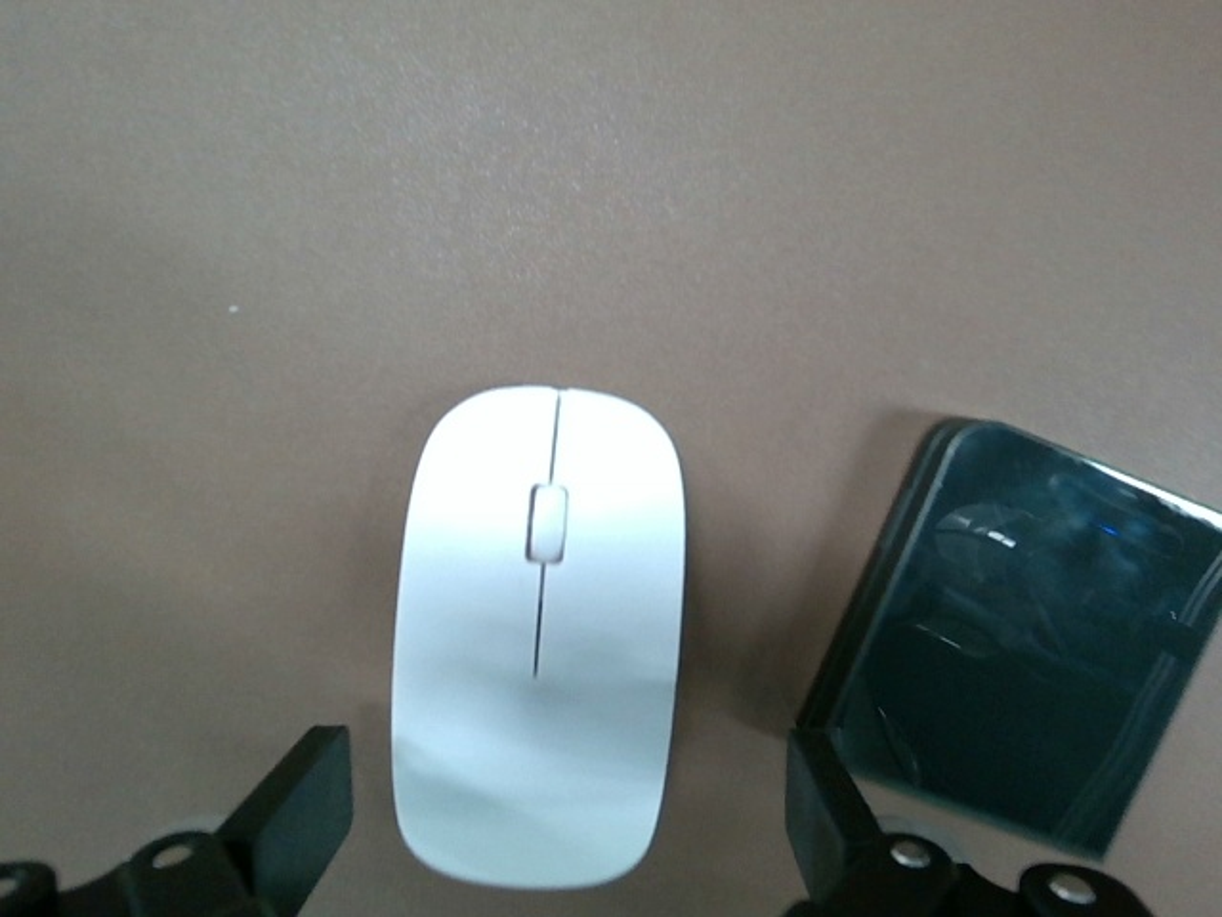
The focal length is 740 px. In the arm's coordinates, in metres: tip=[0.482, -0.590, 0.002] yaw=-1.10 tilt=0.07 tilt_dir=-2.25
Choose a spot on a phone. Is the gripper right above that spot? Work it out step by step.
Phone: pixel (1022, 658)
Spot straight below the gripper: (570, 744)
Gap right in the image: about 0.102 m
Gap up in the image: about 0.017 m
Image right, in the arm's axes = (cos(yaw), sin(yaw)) = (cos(-1.10), sin(-1.10)) = (0.454, -0.891)
Image up, in the arm's axes = (-sin(yaw), cos(yaw)) = (0.891, 0.454)
Move = gap right * image right + gap up * image up = 0.102 * (0.454, -0.891) + 0.017 * (0.891, 0.454) = (0.061, -0.083) m
New position = tip + move = (0.482, -0.590) + (0.061, -0.083) = (0.543, -0.673) m
Length of the move = sqrt(0.061^2 + (-0.083)^2) = 0.103 m
Lined up (within 0.02 m)? 0.103 >= 0.02, so no
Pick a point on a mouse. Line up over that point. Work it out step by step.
Mouse: pixel (539, 631)
Spot straight below the gripper: (570, 744)
Gap right in the image: about -0.007 m
Gap up in the image: about 0.027 m
Image right, in the arm's axes = (cos(yaw), sin(yaw)) = (cos(-1.10), sin(-1.10)) = (0.454, -0.891)
Image up, in the arm's axes = (-sin(yaw), cos(yaw)) = (0.891, 0.454)
Move = gap right * image right + gap up * image up = -0.007 * (0.454, -0.891) + 0.027 * (0.891, 0.454) = (0.021, 0.018) m
New position = tip + move = (0.482, -0.590) + (0.021, 0.018) = (0.503, -0.572) m
Length of the move = sqrt(0.021^2 + 0.018^2) = 0.028 m
Lined up before moving (within 0.02 m)? 0.028 >= 0.02, so no
